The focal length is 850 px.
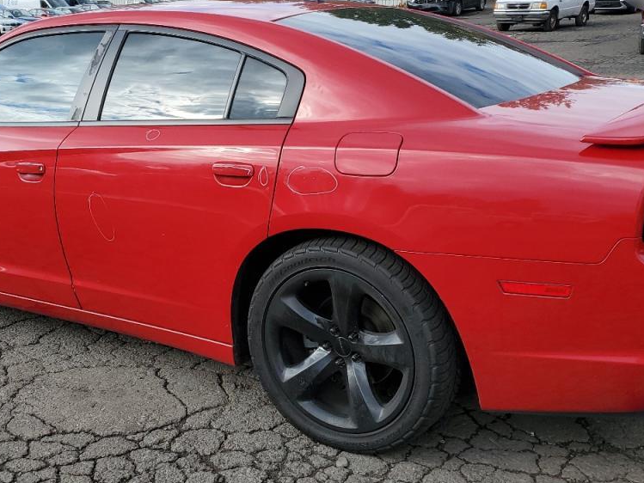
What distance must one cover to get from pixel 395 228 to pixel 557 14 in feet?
86.2

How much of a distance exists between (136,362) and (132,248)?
704 millimetres

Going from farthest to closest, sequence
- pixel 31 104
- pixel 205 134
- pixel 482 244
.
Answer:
pixel 31 104 > pixel 205 134 > pixel 482 244

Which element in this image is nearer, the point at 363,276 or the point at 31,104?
the point at 363,276

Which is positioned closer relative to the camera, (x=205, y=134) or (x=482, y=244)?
(x=482, y=244)

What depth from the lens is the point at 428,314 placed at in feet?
8.67

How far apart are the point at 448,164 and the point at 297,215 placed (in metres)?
0.53

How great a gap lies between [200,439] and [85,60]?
161cm

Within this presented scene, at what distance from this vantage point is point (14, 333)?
4.00m

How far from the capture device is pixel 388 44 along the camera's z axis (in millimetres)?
3165

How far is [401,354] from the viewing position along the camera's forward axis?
2.73 meters

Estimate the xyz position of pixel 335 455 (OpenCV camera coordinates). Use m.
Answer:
(0.05, 0.74, 2.94)

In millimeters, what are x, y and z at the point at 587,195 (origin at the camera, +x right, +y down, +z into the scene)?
(723, -126, 2369)

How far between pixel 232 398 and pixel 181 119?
3.68 ft

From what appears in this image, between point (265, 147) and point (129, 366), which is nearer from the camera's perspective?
point (265, 147)

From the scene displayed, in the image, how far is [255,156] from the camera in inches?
113

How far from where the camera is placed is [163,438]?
3045 mm

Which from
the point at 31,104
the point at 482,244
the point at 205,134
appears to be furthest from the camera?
the point at 31,104

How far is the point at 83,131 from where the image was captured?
3312mm

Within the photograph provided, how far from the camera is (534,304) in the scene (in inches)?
98.0

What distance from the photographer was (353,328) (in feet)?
9.22

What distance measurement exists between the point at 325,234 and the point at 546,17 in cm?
2527

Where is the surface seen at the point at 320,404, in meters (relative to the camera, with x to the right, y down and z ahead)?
(-0.01, 0.57, 3.01)
